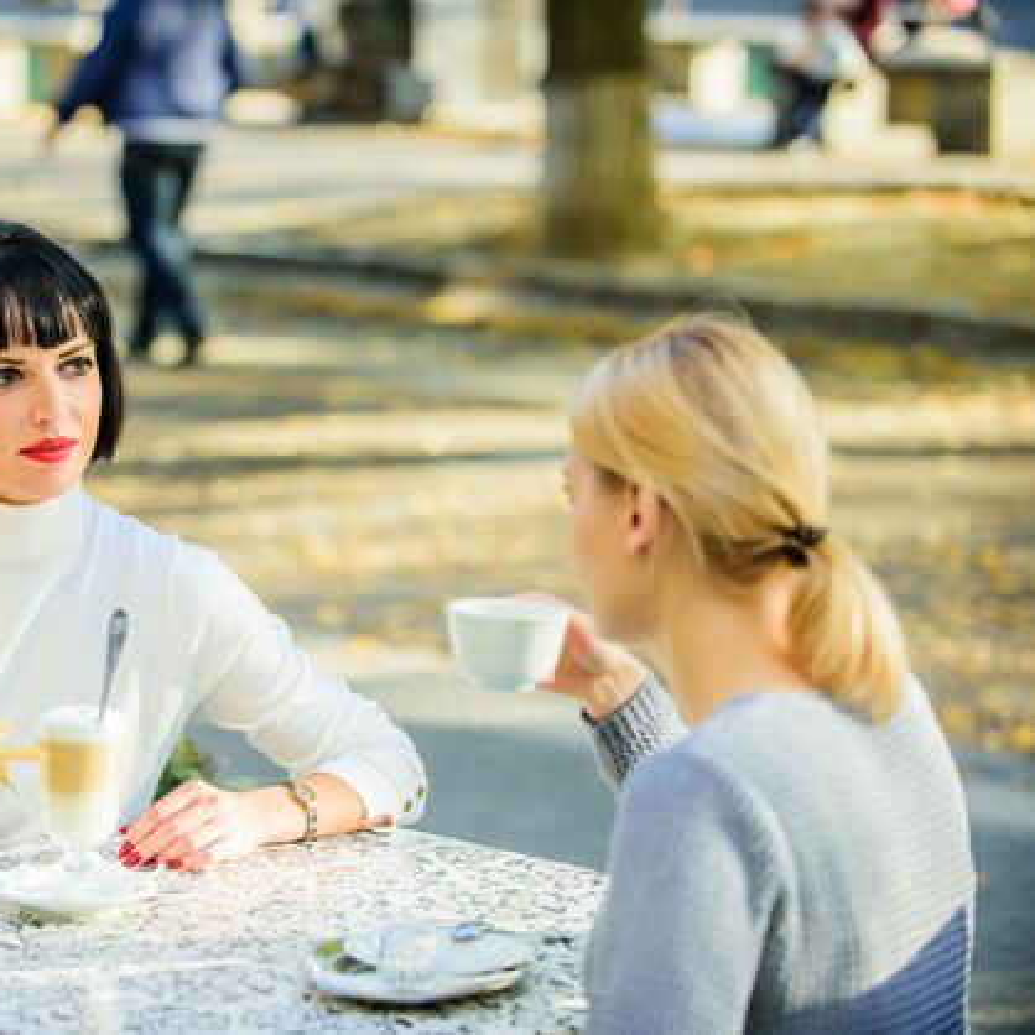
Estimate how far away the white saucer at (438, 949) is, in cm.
378.0
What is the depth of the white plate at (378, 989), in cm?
367.1
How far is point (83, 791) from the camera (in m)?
3.97
